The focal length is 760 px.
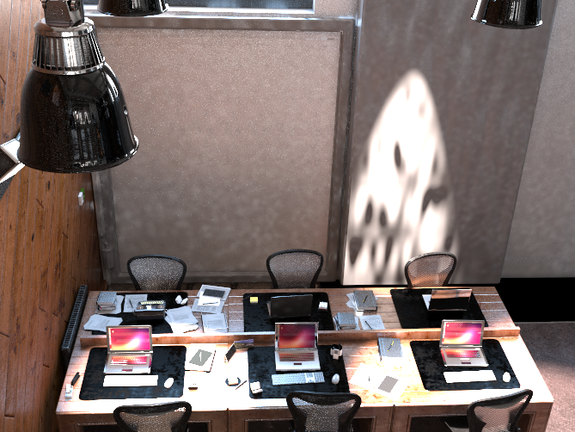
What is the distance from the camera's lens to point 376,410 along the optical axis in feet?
20.5

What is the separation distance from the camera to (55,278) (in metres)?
6.59

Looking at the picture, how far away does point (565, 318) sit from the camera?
8651 millimetres

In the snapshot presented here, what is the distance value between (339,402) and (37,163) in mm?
3725

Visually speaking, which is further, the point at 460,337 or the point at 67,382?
the point at 460,337

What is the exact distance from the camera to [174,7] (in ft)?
25.4

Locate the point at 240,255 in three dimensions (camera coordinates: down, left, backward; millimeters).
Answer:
(463, 557, -8987)

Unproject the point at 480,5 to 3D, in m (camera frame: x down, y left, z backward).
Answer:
(-1.33, -1.22, -4.87)

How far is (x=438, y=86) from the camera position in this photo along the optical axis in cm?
780

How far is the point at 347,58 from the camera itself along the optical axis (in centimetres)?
788

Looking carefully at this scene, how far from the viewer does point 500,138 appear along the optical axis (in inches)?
320

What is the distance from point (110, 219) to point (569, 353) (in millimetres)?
5235

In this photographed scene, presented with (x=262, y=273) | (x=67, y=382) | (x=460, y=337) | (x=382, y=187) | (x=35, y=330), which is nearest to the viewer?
(x=35, y=330)

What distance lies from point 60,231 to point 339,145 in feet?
10.3

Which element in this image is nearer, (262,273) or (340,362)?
(340,362)

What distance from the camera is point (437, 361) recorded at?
6716 mm

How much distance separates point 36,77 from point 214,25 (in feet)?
16.9

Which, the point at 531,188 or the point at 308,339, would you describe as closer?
the point at 308,339

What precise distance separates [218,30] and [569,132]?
13.1 feet

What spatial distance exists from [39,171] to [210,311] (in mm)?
2113

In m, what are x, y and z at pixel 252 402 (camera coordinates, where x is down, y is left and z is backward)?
(1.53, 0.29, -6.20)

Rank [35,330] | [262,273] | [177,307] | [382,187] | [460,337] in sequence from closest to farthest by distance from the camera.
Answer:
[35,330] < [460,337] < [177,307] < [382,187] < [262,273]

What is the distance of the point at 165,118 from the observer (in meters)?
8.12
